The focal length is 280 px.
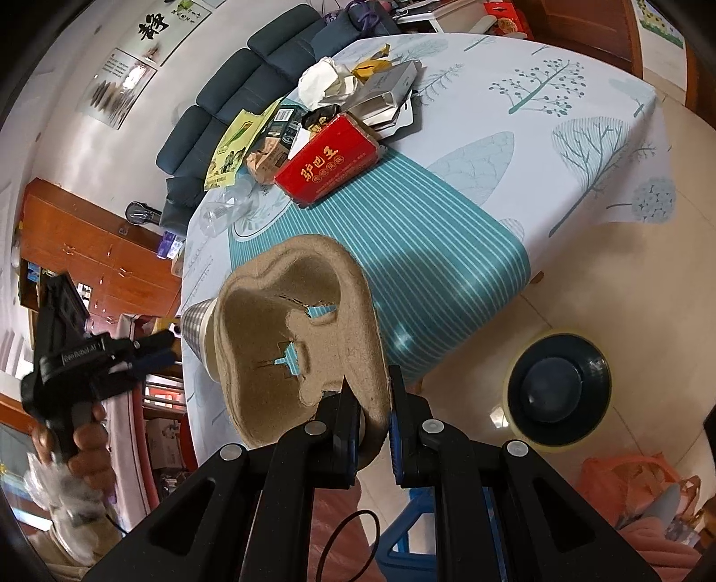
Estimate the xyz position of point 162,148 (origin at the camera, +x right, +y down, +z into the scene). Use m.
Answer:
(-1.594, -1.226, 1.389)

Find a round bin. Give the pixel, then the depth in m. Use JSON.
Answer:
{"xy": [560, 381], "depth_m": 0.625}

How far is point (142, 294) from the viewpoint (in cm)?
197.7

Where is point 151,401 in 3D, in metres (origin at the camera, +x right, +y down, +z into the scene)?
(-1.439, 0.618, 1.313)

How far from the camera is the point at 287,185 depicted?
22.2 centimetres

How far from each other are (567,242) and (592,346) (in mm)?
425

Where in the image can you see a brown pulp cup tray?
(287, 340)

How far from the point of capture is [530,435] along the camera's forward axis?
45.8 centimetres

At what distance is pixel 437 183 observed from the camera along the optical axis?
18.4 centimetres

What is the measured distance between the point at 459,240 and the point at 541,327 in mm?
691

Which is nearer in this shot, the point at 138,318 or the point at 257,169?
the point at 257,169

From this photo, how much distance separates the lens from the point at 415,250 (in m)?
0.18

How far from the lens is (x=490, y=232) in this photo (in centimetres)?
15.2

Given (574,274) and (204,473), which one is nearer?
(204,473)

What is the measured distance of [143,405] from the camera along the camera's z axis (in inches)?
48.74

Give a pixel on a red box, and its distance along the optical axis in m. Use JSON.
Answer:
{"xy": [329, 161], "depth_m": 0.206}

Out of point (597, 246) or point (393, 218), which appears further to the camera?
point (597, 246)

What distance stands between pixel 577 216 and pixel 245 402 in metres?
0.23

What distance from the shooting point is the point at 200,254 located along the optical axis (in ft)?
1.48

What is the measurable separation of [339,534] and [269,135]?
0.51 meters

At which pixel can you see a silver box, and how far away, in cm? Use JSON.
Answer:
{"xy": [387, 92], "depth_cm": 21.0}
